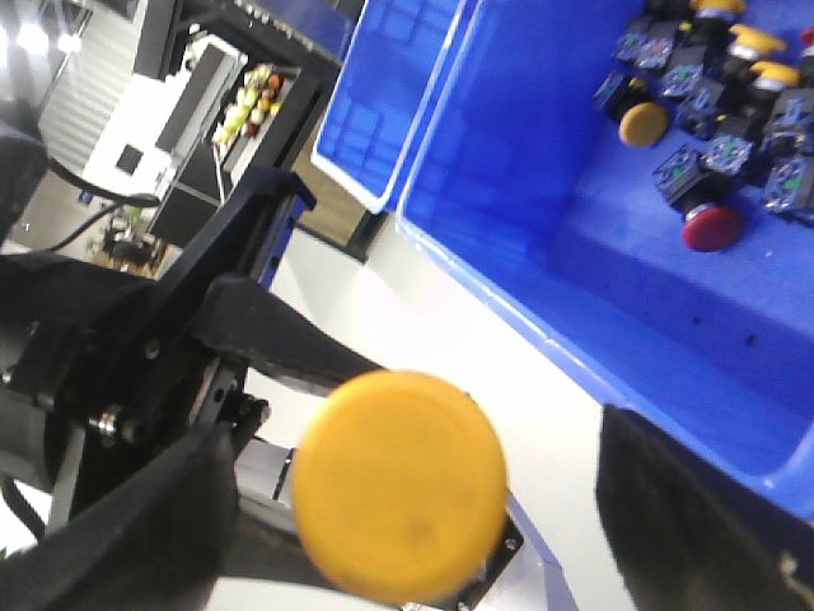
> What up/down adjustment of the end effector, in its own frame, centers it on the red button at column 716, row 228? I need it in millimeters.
38 mm down
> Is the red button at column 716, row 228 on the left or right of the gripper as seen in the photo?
right
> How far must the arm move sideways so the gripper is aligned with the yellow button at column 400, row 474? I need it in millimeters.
3 mm to the left
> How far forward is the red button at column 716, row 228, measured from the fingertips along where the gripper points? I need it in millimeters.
315 mm
